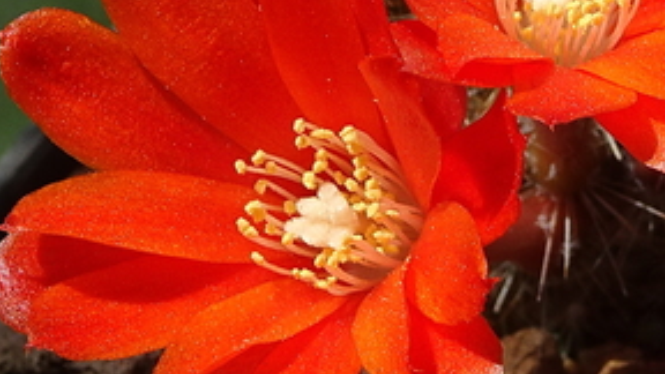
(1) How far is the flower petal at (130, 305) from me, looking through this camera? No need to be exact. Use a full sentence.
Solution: The flower petal at (130, 305) lies at roughly 0.13 meters from the camera.
